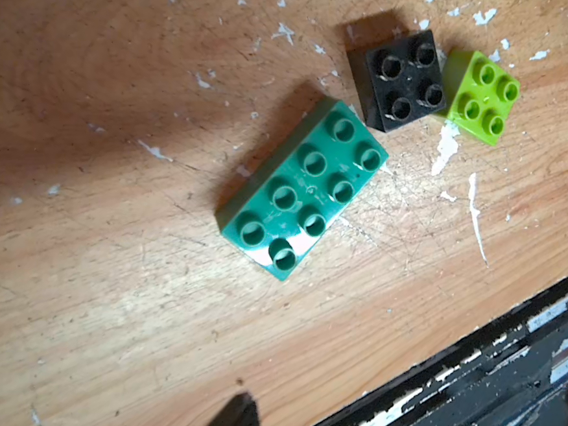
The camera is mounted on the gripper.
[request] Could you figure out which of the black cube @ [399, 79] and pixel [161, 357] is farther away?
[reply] pixel [161, 357]
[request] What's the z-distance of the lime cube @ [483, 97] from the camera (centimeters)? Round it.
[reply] 18 centimeters
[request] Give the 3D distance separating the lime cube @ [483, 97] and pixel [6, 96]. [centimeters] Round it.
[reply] 17 centimeters
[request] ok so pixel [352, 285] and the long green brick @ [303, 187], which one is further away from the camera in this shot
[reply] pixel [352, 285]
